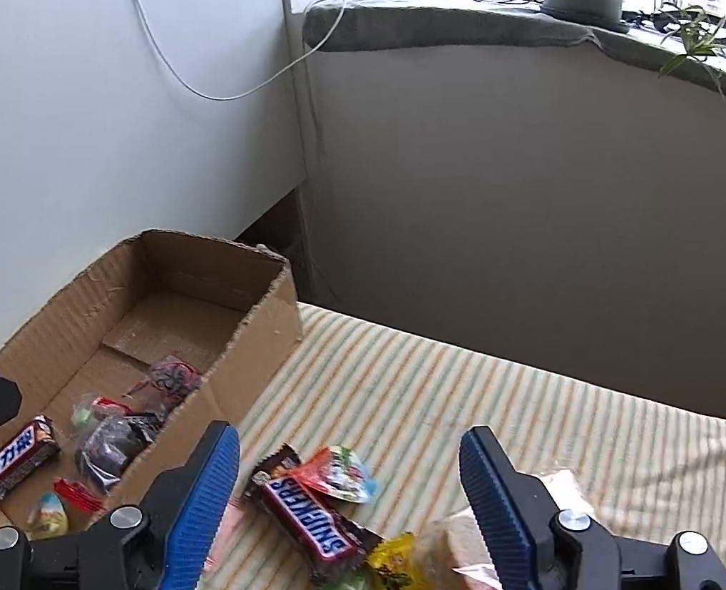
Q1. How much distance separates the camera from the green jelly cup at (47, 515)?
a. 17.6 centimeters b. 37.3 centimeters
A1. a

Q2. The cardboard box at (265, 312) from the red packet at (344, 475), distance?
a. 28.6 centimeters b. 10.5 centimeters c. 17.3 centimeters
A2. b

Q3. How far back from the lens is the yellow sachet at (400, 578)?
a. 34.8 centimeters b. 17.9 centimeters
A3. b

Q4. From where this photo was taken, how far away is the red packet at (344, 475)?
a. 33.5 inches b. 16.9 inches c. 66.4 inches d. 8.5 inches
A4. d

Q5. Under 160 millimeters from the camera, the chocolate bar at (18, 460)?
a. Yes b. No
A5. b

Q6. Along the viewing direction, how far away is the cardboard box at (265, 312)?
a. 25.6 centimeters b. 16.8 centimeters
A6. a

